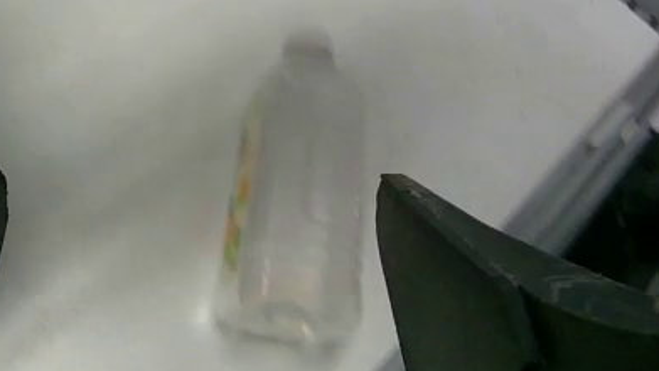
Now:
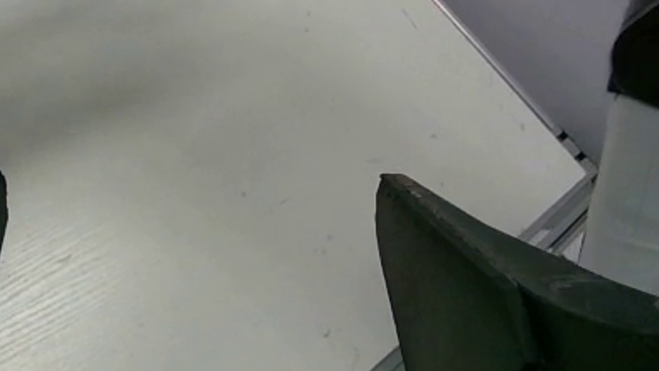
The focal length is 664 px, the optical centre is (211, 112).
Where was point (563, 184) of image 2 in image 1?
[639, 56]
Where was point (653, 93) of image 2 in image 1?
moved
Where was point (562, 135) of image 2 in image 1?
[631, 3]
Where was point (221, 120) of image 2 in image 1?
[273, 28]
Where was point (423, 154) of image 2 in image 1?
[490, 40]
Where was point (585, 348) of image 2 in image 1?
on the gripper
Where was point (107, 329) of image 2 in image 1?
[188, 259]
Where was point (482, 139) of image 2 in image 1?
[549, 17]
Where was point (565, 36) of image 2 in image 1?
out of view
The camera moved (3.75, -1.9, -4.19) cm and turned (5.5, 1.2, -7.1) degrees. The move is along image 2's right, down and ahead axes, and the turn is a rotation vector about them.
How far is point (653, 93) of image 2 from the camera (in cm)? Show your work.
In image 1: it moved, so can't triangulate
Depth by eye ≈ 34.0 cm
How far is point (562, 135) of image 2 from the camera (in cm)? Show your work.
In image 1: (631, 3)
Lens distortion: small
With the camera's turn undone = (631, 3) rotated by (-5.5, -1.2, 7.1) degrees = (615, 119)
Shift in x = 615 - 562 = 53 px
Pixels from centre = 615 - 211 = 404 px
Depth = (focal length × move right - pixels from centre × move ahead) / shift = (664 × 3.75 - 404 × (-4.19)) / 53 = (2490 - (-1692.76)) / 53 = 4182.76 / 53 = 78.9 cm
